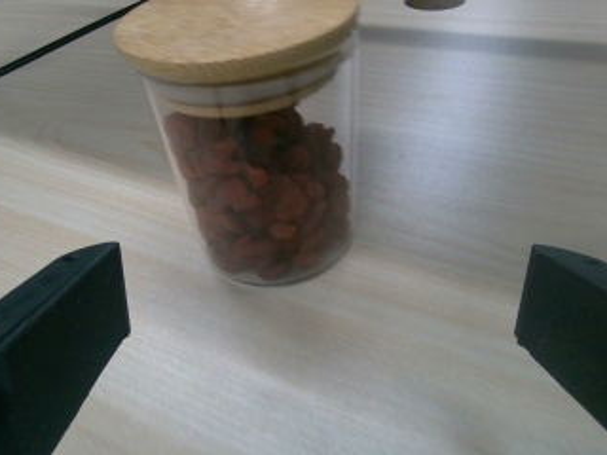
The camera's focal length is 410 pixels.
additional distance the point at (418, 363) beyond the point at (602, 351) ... 0.10 m.
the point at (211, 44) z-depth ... 0.14 m.
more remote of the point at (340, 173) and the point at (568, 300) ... The point at (340, 173).
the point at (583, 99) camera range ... 0.31 m.
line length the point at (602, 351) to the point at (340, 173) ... 0.13 m.
